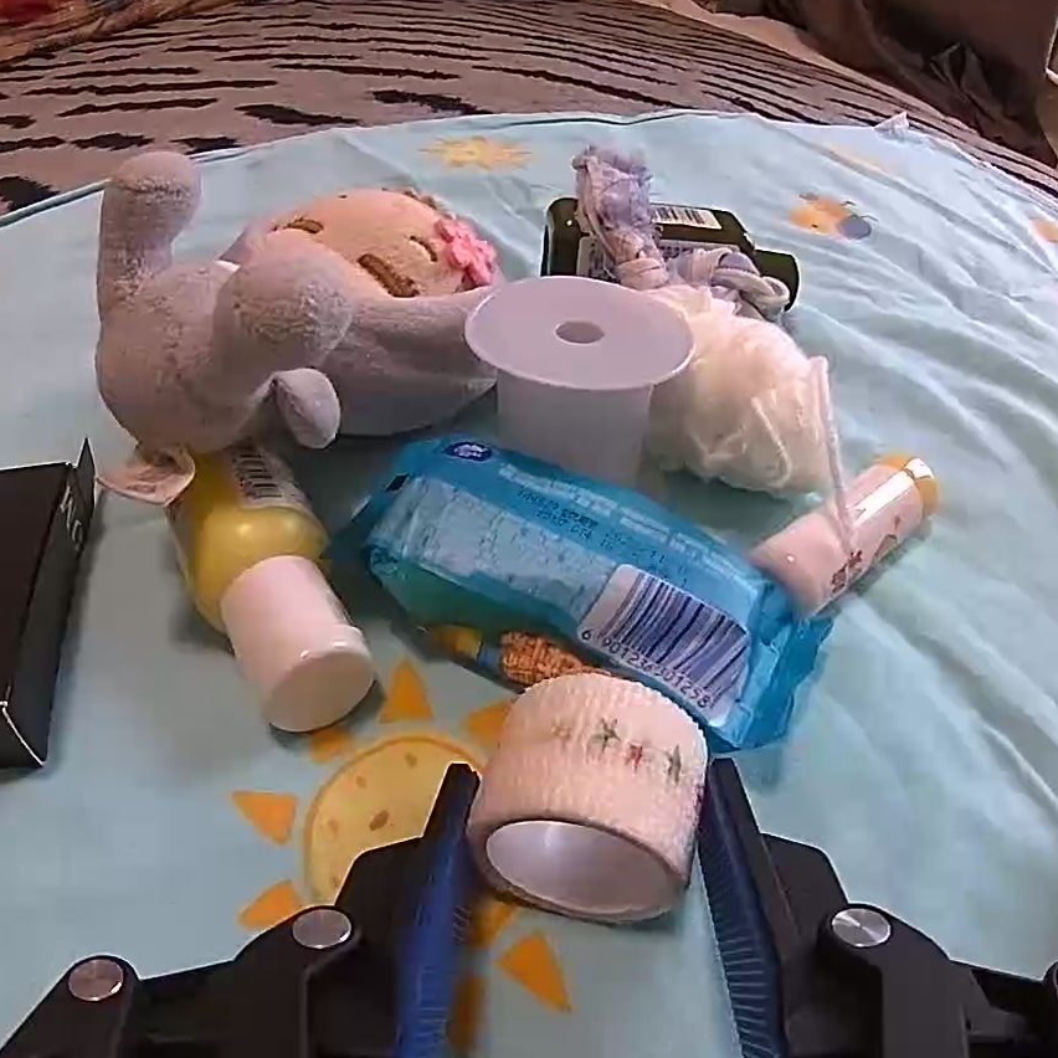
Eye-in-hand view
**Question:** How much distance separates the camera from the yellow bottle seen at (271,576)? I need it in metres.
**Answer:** The depth is 0.131 m.

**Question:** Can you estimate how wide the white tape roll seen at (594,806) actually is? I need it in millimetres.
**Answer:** Just about 32 mm.

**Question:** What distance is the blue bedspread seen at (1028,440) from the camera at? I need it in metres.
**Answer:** 0.215 m or so.

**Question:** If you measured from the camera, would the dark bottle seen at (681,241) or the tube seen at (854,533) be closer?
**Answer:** The closer one is the tube.

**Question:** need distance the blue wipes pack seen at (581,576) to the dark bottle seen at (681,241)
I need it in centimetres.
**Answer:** I'd say 12.8 cm.

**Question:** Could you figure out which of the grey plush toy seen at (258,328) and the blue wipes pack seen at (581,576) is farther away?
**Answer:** It would be the blue wipes pack.

